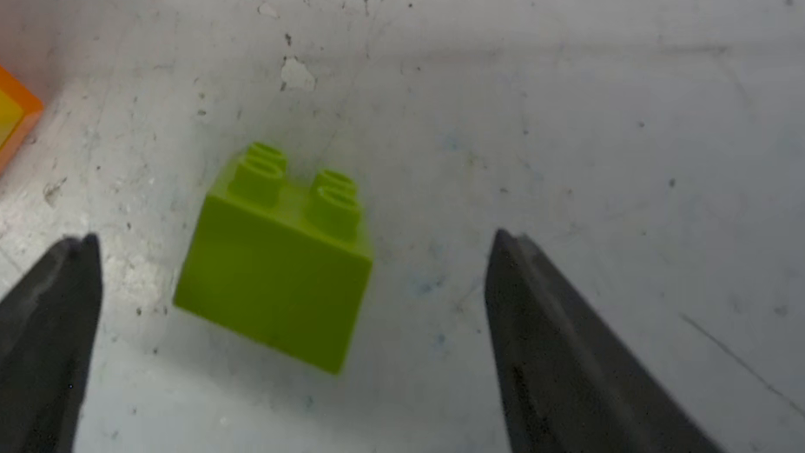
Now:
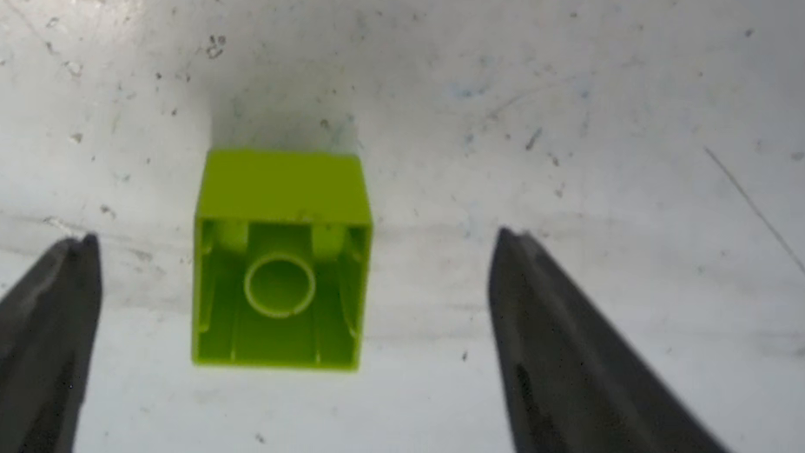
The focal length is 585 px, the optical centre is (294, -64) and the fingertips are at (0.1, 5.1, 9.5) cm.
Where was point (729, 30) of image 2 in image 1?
[653, 183]
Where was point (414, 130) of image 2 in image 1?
[385, 336]
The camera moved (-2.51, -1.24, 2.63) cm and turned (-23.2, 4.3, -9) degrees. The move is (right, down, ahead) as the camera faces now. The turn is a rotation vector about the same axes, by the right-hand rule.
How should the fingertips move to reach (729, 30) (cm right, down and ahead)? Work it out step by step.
Same point in image 1: (653, 183)
Lens distortion: small
With the camera's turn undone = (653, 183) rotated by (23.2, -4.3, 9) degrees = (546, -28)
Parallax in x = 546 - 729 = -183 px
Pixels from centre = 546 - 294 = 252 px
Depth = (focal length · move right - pixels from centre · move ahead) / parallax = (585 · (-2.51) - 252 · 2.63) / (-183) = (-1468.35 - 662.76) / (-183) = -2131.11 / (-183) = 11.6 cm
Right of the camera ≈ 8.7 cm
Down from the camera ≈ 1.7 cm
From the fingertips = (right, down, depth) - fingertips = (8.7, 1.7, 11.6) - (0.1, 5.1, 9.5) = (8.6, -3.4, 2.1) cm
Is that point where the fingertips would close? no
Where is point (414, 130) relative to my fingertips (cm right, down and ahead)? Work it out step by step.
Same point in image 1: (385, 336)
Lens distortion: small
With the camera's turn undone = (385, 336) rotated by (23.2, -4.3, 9) degrees = (293, 55)
Parallax in x = 293 - 414 = -121 px
Pixels from centre = 293 - 294 = -1 px
Depth = (focal length · move right - pixels from centre · move ahead) / parallax = (585 · (-2.51) - (-1) · 2.63) / (-121) = (-1468.35 - (-2.63)) / (-121) = -1465.72 / (-121) = 12.1 cm
Right of the camera ≈ 2.5 cm
Down from the camera ≈ 3.7 cm
From the fingertips = (right, down, depth) - fingertips = (2.5, 3.7, 12.1) - (0.1, 5.1, 9.5) = (2.4, -1.4, 2.6) cm
Is that point where the fingertips would close? no
